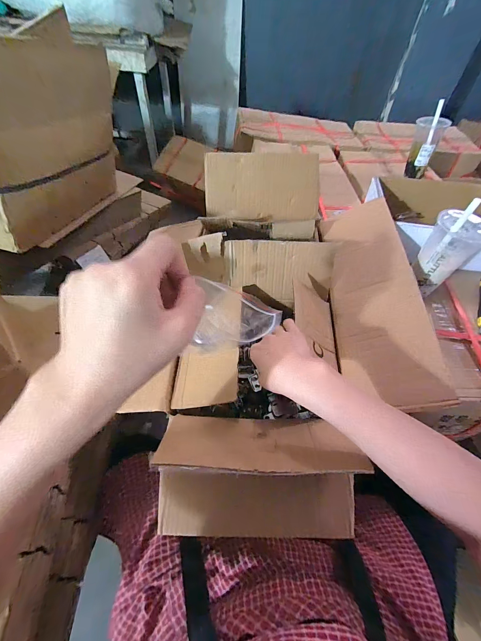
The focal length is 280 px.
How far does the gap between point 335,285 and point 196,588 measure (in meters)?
0.530

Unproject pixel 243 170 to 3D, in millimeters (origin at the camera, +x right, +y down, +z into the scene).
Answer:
(8, -344, 659)

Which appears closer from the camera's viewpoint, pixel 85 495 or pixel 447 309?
pixel 85 495

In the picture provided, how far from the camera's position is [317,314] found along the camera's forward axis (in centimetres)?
50.3

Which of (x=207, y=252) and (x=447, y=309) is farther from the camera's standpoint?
(x=447, y=309)

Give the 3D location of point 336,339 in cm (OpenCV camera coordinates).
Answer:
(17.5, 3.6, 49.9)

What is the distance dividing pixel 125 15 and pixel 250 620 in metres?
2.623

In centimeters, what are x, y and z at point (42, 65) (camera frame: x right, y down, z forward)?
(-38.4, -49.6, 57.8)

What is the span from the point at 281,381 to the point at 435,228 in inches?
16.80

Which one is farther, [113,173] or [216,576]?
[113,173]

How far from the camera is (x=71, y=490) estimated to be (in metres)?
0.456

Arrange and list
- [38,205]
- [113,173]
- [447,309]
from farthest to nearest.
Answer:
[113,173]
[38,205]
[447,309]

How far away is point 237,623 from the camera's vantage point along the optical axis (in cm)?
29.5

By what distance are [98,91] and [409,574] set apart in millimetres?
1172

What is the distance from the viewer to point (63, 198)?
2.342 feet

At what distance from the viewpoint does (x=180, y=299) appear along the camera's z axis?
0.696 feet

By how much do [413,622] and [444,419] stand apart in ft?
0.951

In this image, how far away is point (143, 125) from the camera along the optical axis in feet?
6.360

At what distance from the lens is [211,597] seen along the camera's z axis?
364mm

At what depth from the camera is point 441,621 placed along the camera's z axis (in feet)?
1.162

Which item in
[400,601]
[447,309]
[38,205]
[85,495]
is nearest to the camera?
[400,601]

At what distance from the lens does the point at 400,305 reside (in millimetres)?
464

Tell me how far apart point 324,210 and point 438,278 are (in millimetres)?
365
